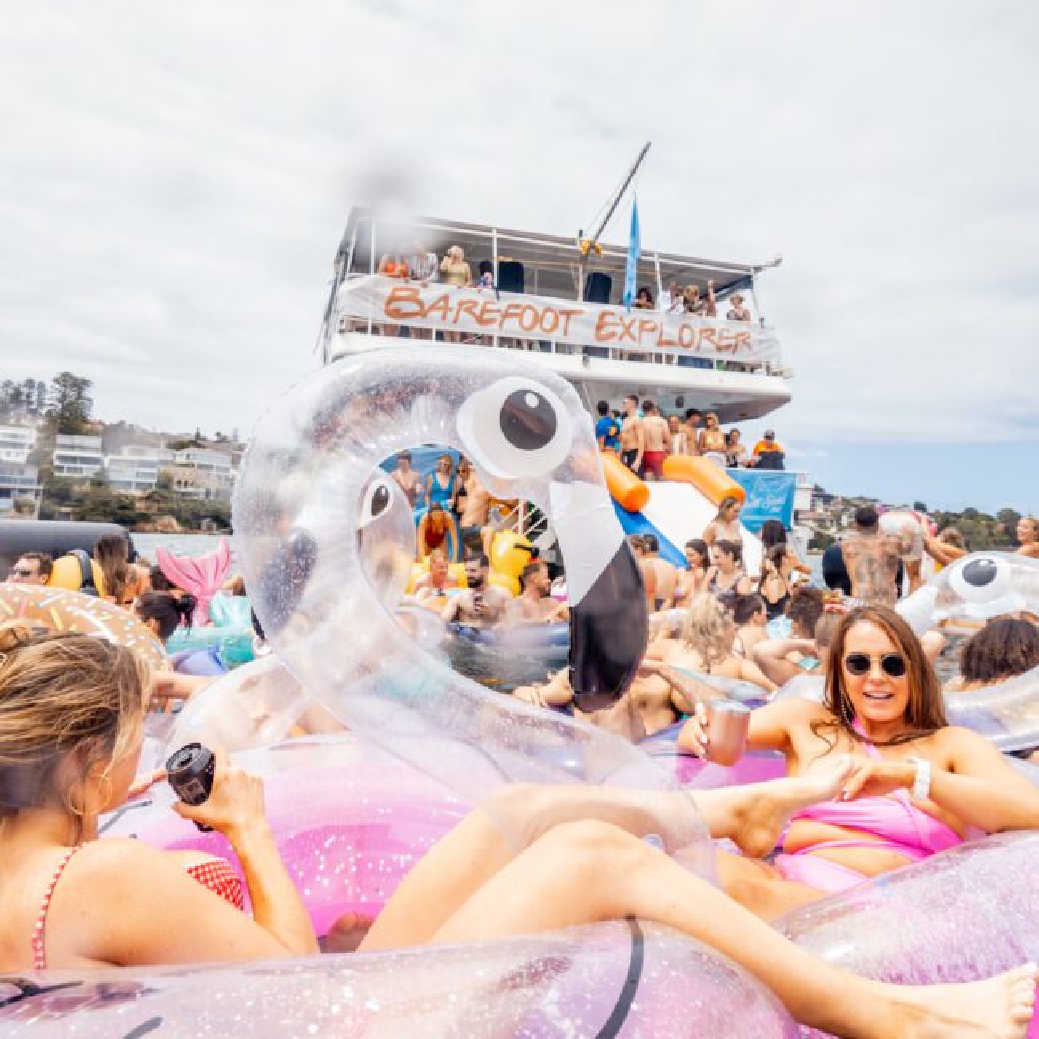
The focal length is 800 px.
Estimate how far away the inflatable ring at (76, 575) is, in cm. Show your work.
Edge pixels: (46, 581), (107, 594)
True span ≈ 33.3 cm
Span in pixels = √((107 − 46)² + (594 − 581)²) = 62 px
Distance = focal length × true span / span in pixels = 800 × 33.3 / 62 = 429.7 cm
